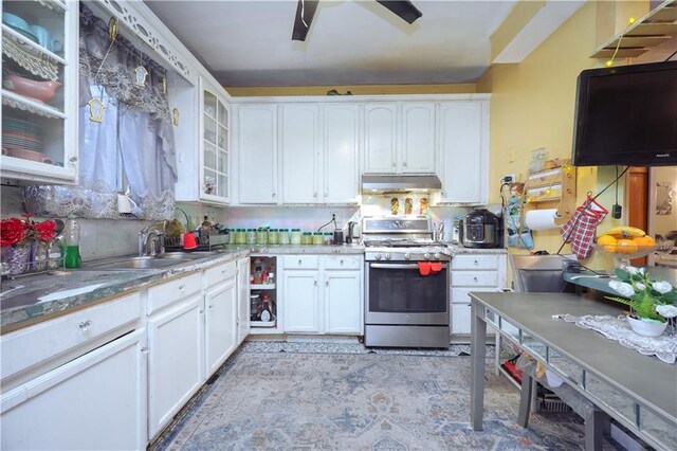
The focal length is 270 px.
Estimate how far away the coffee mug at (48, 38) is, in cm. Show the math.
Edge pixels: (30, 27), (63, 50)
True span: about 17.9 cm
Span in pixels = sqrt((63 - 30)^2 + (50 - 27)^2) = 40 px
Depth = focal length * true span / span in pixels = 270 * 17.9 / 40 = 120.8 cm
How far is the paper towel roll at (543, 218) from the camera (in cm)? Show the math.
Edge pixels: (524, 219), (557, 217)
True span: about 26.2 cm
Span in pixels = sqrt((557 - 524)^2 + (219 - 217)^2) = 33 px
Depth = focal length * true span / span in pixels = 270 * 26.2 / 33 = 214.4 cm
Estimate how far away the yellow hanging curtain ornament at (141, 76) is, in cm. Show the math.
Edge pixels: (141, 65), (141, 87)
True span: about 15.5 cm
Span in pixels = 87 - 65 = 22 px
Depth = focal length * true span / span in pixels = 270 * 15.5 / 22 = 190.2 cm
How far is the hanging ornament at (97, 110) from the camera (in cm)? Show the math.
Edge pixels: (96, 97), (96, 123)
True span: about 14.7 cm
Span in pixels = 123 - 97 = 26 px
Depth = focal length * true span / span in pixels = 270 * 14.7 / 26 = 152.7 cm
